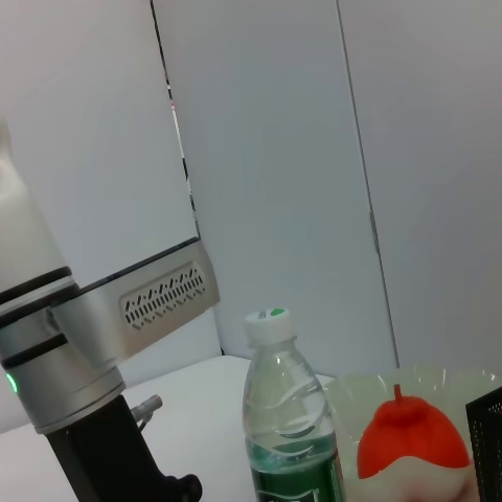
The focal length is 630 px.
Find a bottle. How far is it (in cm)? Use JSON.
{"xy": [288, 424], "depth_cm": 40.0}
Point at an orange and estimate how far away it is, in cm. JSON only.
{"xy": [410, 440], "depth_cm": 48.3}
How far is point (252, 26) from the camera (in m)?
0.792
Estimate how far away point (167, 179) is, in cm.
99.0
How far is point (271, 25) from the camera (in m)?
0.763
